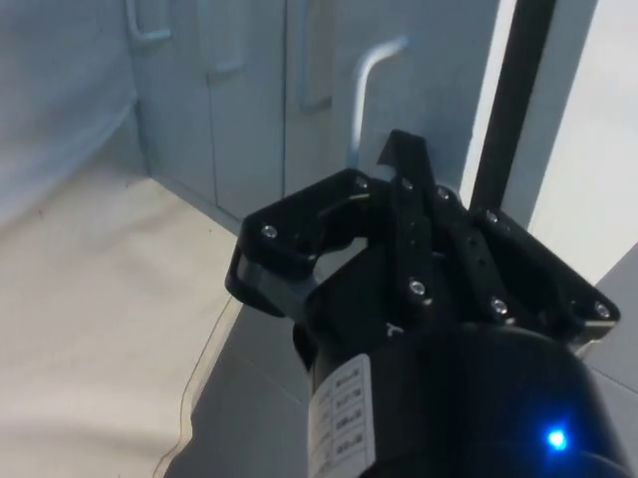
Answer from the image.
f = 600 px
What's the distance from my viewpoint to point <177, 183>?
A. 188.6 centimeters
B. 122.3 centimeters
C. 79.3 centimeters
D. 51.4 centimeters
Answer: D
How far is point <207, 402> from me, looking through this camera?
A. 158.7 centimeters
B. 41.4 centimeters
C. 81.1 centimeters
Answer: A
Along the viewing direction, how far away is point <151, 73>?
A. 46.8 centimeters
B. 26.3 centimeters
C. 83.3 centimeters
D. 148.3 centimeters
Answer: A
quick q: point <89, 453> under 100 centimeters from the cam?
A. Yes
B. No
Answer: A
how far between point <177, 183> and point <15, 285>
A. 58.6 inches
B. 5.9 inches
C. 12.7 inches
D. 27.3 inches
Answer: B
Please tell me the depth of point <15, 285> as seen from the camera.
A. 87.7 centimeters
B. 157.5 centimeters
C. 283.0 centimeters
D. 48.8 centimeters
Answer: D
